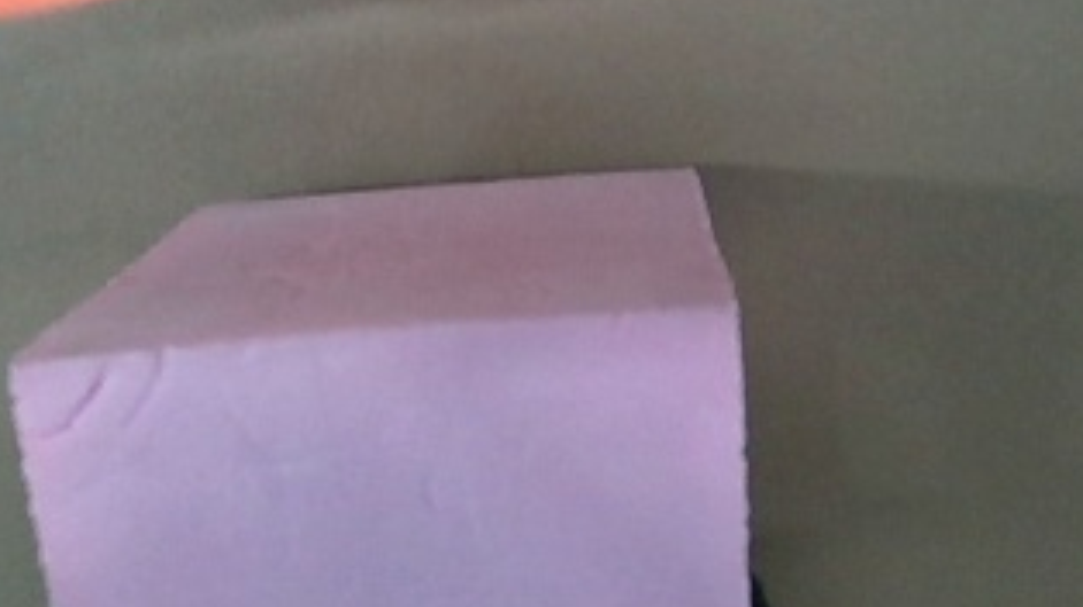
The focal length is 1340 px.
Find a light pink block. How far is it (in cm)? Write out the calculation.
Position in the image: (388, 460)
Endpoints: (49, 592), (748, 548)
Size in pixels = sqrt((748 - 49)^2 + (592 - 548)^2) = 700 px
Actual size ≈ 6.1 cm
Depth = focal length * actual size / size in pixels = 1340 * 6.1 / 700 = 11.7 cm
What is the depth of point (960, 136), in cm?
15.9
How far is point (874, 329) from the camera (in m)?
0.166
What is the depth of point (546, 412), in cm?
11.2
